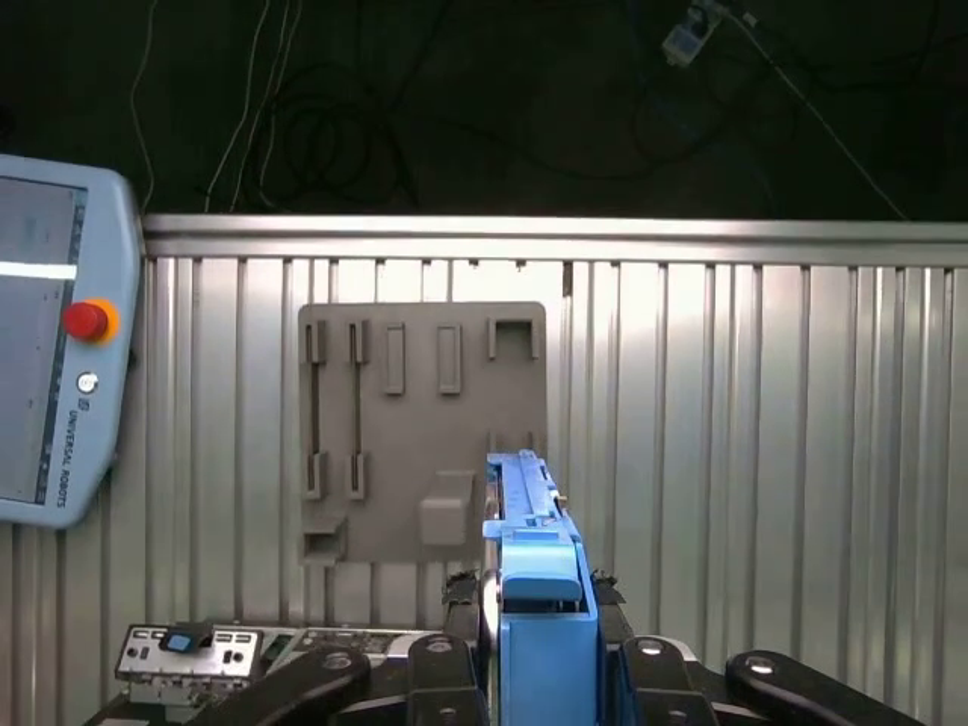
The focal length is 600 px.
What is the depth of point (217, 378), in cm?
51.1
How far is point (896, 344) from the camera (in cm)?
49.7
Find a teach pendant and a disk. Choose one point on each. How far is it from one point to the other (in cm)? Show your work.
Teach pendant: at (46, 348), depth ≈ 48.1 cm
Disk: at (530, 522), depth ≈ 15.9 cm
Difference across the image ≈ 37.3 cm
Depth difference = 48.1 − 15.9 = 32.2 cm
Total distance = √(difference across the image² + depth difference²) = √(37.3² + 32.2²) = 49.3 cm
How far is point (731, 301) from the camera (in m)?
0.50
